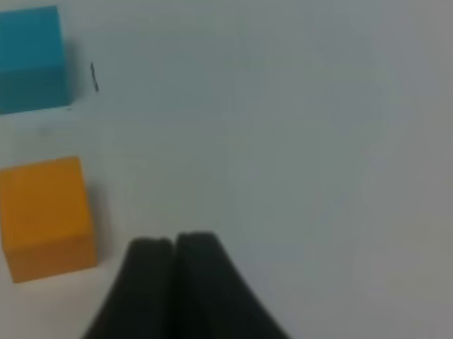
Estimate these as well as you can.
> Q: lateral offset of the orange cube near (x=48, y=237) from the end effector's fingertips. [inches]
1.7 inches left, more or less.
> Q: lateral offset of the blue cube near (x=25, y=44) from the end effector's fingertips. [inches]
2.4 inches left, more or less.
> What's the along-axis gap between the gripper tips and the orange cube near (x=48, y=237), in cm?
19.3 centimetres along the approach axis.
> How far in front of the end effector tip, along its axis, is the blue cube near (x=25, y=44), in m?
Roughly 0.286 metres.
